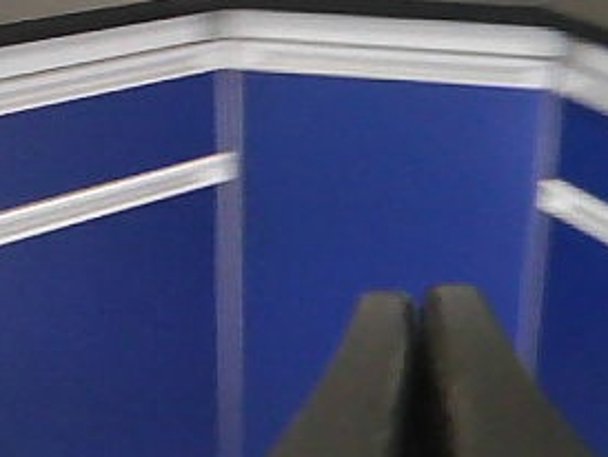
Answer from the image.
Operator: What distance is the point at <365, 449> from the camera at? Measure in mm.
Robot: Approx. 87 mm.
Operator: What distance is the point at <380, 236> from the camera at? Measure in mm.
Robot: Approx. 1335 mm.
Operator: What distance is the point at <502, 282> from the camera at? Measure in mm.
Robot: Approx. 1326 mm.
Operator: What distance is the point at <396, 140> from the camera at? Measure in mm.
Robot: Approx. 1269 mm.
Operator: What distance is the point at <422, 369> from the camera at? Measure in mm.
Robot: Approx. 102 mm.
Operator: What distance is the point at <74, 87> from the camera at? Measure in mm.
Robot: Approx. 1208 mm.
